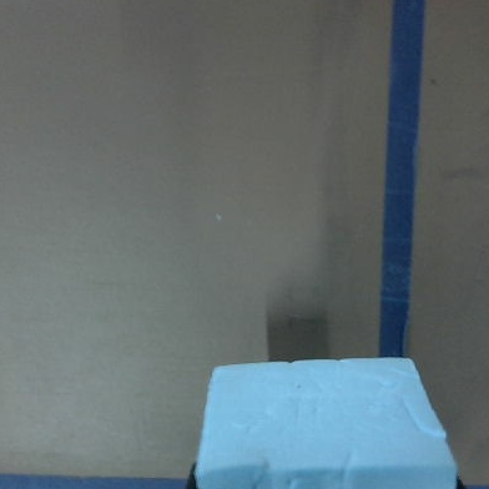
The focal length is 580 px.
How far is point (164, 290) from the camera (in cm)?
20.3
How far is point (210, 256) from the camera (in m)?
0.200
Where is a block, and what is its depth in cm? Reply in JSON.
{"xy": [328, 473], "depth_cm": 12.6}
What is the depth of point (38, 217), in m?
0.199
